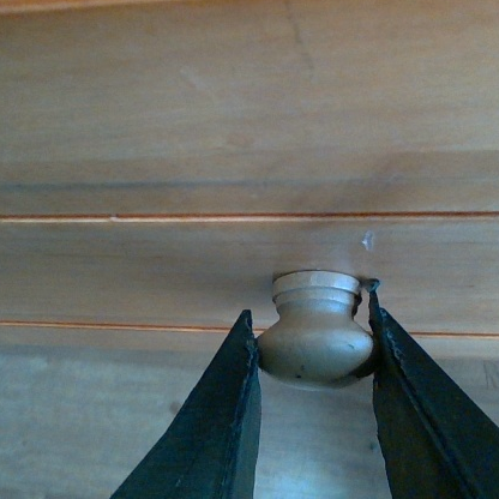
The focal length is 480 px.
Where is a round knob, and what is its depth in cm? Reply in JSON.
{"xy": [316, 330], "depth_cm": 8.4}
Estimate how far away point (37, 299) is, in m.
0.12
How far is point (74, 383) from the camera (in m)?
0.43
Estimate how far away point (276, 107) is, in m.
0.06
